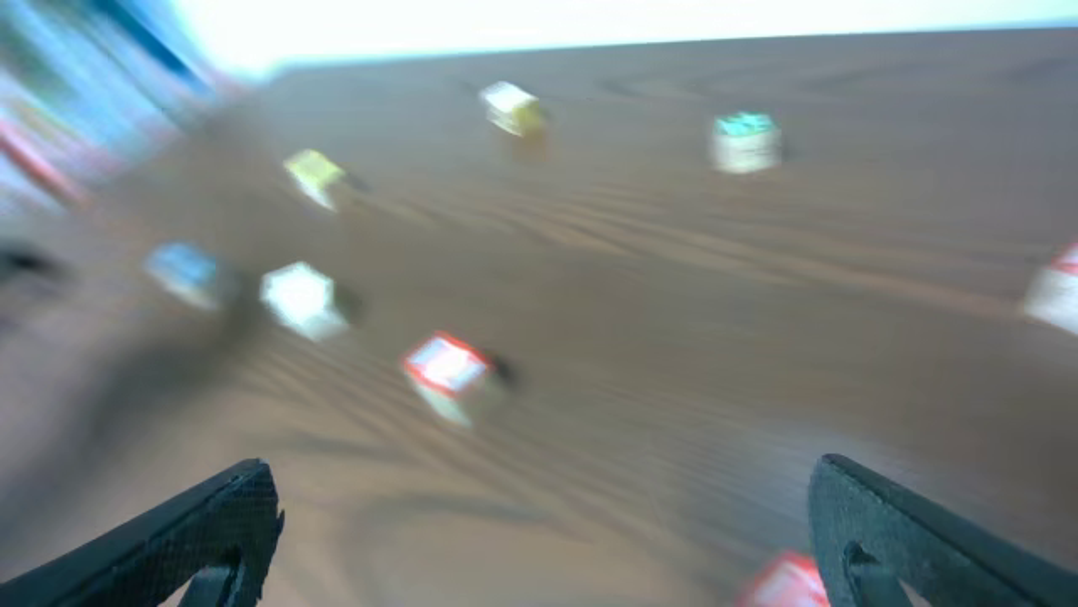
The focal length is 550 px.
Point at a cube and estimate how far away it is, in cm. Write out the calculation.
Position in the image: (747, 137)
Endpoints: (747, 113), (747, 172)
Apparent size = 172 - 113 = 59 px
Physical size ≈ 4.1 cm
Distance from the camera = focal length * physical size / apparent size = 550 * 4.1 / 59 = 38.2 cm
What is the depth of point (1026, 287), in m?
0.271
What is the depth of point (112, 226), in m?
0.619
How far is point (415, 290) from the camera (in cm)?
39.5
